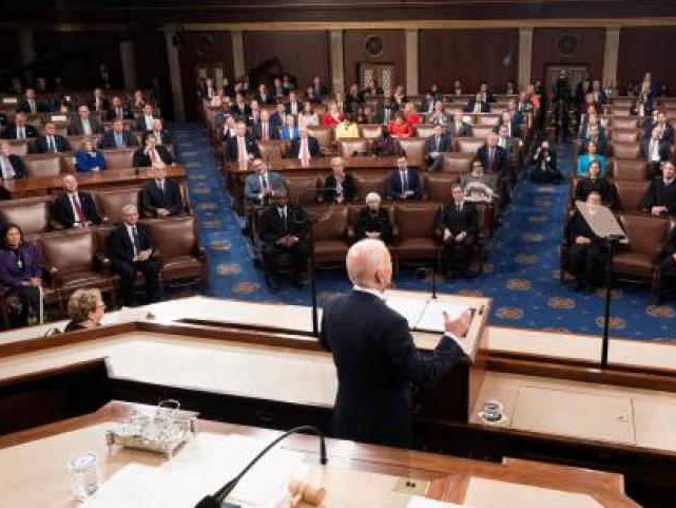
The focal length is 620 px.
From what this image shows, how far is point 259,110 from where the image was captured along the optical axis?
497 inches

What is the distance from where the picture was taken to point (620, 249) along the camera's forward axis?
649cm

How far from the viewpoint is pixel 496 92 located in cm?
1633

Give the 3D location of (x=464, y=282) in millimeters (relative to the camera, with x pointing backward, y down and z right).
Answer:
(-6975, 316, 1456)

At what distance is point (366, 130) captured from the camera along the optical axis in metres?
11.4

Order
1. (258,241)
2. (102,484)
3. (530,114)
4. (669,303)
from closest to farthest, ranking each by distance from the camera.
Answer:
(102,484), (669,303), (258,241), (530,114)

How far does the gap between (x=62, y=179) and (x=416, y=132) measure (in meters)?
5.87

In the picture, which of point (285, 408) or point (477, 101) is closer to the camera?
point (285, 408)

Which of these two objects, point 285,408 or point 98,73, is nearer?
point 285,408

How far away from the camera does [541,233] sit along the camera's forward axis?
8.28 metres

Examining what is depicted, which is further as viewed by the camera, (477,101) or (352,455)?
(477,101)

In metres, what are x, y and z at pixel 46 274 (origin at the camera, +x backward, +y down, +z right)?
(-6.41, 0.16, -2.72)

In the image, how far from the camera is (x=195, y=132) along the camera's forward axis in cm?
1734

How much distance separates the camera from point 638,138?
981cm

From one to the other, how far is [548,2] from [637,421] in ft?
47.4

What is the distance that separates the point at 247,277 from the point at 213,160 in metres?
6.68

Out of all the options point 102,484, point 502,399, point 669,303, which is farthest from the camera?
point 669,303

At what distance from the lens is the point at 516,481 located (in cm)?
205

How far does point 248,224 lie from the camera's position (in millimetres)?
8571

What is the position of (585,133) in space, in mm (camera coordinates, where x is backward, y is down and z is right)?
(-10174, -2087, 4318)

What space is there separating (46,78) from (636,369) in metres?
19.3

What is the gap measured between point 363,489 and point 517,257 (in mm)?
5929

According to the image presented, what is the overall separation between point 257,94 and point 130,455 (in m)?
15.5
